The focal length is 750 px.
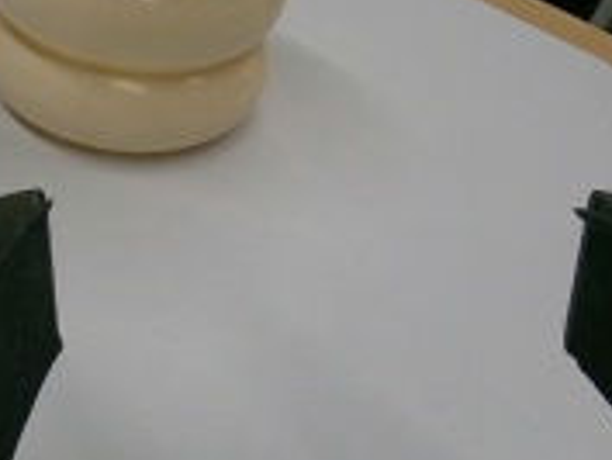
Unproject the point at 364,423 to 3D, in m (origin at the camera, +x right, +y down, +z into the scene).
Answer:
(0.015, 0.051, 0.200)

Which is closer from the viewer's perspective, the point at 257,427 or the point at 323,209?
the point at 257,427

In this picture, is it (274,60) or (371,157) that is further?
(274,60)

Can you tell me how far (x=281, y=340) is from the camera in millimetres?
213

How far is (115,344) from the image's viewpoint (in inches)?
7.78

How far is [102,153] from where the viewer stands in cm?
24.9

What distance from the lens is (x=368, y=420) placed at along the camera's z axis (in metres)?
0.201

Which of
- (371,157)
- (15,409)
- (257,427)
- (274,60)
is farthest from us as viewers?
(274,60)

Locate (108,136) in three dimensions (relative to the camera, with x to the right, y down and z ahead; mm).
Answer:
(-63, -30, 237)

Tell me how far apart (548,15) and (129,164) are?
13.22 inches

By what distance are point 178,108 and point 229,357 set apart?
0.083m

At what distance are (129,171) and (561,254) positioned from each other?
15.3 centimetres

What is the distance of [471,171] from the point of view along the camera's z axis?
295 millimetres

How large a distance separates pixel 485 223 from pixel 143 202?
4.79 inches

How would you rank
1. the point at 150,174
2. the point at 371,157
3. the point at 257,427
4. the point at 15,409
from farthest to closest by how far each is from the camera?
the point at 371,157
the point at 150,174
the point at 257,427
the point at 15,409

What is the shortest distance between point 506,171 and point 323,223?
0.294 feet

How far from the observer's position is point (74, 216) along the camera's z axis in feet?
0.741

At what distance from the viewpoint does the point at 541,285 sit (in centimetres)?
25.7

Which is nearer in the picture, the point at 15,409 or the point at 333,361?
the point at 15,409

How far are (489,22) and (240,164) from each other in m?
0.200

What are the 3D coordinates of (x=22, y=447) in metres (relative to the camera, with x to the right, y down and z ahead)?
(-0.066, 0.051, 0.171)

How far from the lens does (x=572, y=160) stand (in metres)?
0.318

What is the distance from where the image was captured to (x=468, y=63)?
1.178 ft
